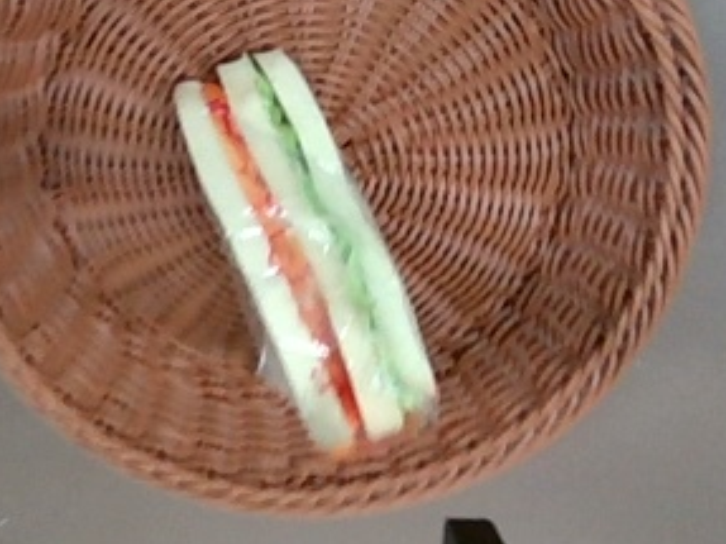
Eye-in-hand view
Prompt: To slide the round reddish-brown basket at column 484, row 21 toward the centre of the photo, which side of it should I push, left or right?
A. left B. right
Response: B

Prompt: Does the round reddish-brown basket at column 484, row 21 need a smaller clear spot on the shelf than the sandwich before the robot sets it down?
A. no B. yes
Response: A

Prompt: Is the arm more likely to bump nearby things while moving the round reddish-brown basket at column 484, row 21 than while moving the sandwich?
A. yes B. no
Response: A

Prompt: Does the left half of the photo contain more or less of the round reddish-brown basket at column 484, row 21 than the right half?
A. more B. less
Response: B

